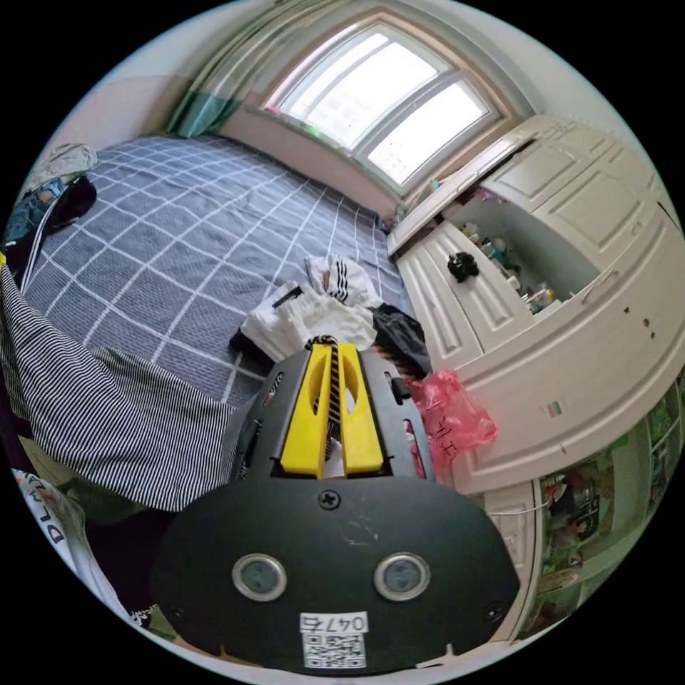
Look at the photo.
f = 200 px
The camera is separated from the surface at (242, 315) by 44.5 centimeters.
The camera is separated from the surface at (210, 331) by 37.4 centimeters.
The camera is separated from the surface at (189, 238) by 42.6 centimeters.
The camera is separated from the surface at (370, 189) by 129.2 centimeters.
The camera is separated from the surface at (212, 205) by 53.2 centimeters.
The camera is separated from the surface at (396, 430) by 6.9 centimeters.
